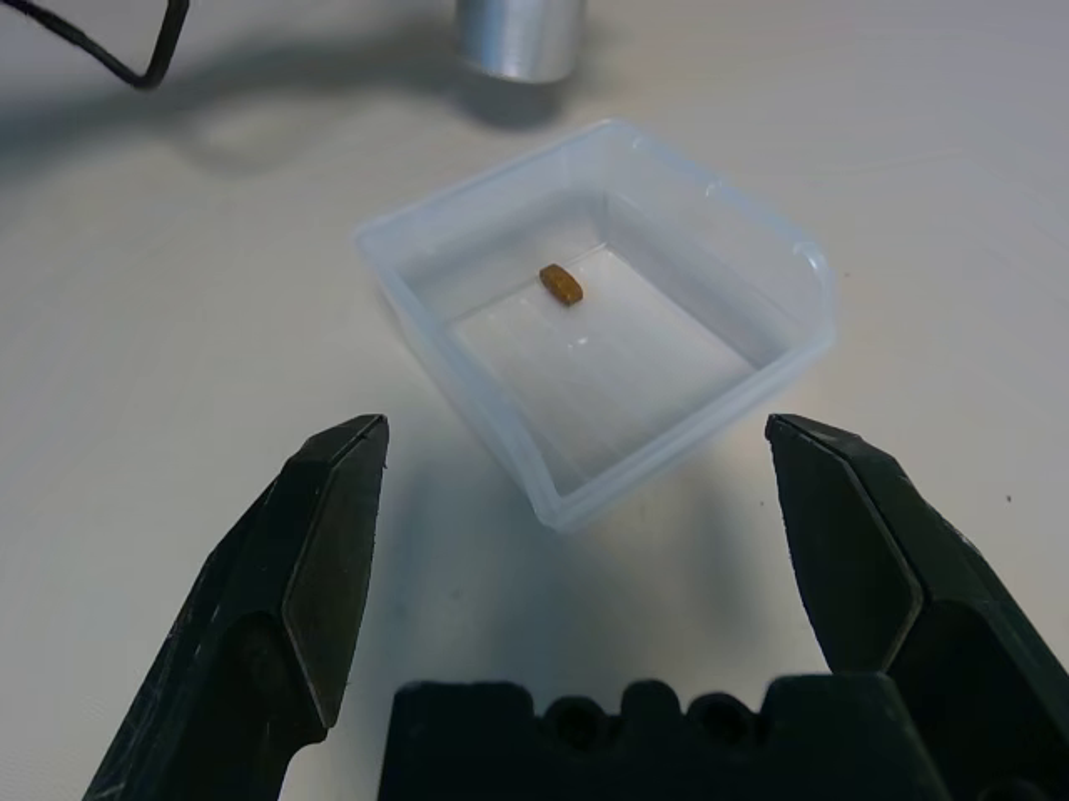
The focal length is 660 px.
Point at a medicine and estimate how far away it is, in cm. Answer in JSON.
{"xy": [555, 276], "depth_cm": 22.6}
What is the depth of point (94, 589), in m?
0.175
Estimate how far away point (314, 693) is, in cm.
8.2
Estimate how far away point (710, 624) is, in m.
0.162
